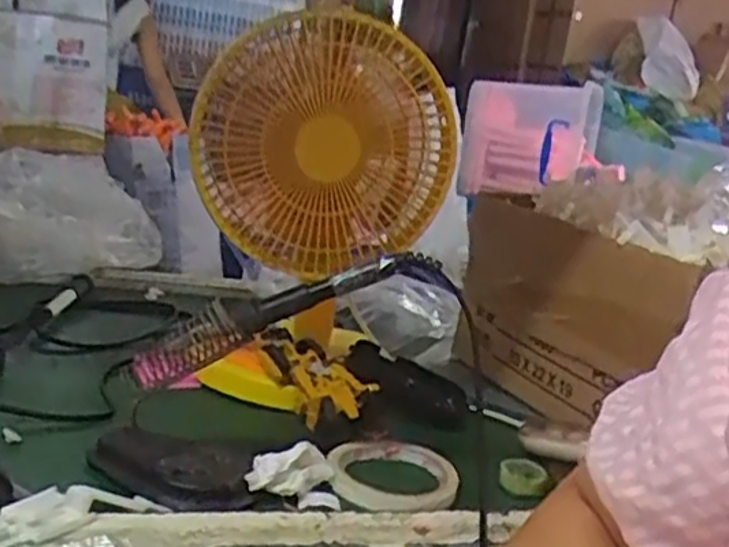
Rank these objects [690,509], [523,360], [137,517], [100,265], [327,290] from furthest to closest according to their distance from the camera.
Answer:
[100,265] → [523,360] → [327,290] → [137,517] → [690,509]

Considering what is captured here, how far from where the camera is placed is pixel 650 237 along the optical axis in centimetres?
69.7

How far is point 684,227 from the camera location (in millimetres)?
710

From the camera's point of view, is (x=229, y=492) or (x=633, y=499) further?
(x=229, y=492)

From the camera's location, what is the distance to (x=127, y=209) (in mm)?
1117

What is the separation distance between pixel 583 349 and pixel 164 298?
0.479m

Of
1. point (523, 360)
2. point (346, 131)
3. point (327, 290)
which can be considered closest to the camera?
point (327, 290)

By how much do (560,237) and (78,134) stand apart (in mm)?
1400

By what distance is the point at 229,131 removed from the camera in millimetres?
657

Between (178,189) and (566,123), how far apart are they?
91.7 cm

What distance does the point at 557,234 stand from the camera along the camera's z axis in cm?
75.4

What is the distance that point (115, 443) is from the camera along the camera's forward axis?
0.556 metres

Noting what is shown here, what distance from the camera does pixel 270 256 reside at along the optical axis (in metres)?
0.708

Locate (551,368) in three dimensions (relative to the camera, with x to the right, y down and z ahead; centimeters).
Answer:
(17.3, 8.8, 77.7)

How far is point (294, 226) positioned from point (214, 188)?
7.5cm

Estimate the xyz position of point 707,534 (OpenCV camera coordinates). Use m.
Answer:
(0.117, 0.089, 0.287)

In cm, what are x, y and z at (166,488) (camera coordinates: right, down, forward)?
(-12.5, 13.6, 53.2)

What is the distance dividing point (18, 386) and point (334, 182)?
0.317 meters

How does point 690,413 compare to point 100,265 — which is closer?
point 690,413

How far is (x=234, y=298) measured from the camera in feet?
3.370

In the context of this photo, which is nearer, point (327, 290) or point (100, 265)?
point (327, 290)

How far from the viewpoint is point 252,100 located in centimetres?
69.3

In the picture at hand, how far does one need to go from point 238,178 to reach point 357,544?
12.90 inches
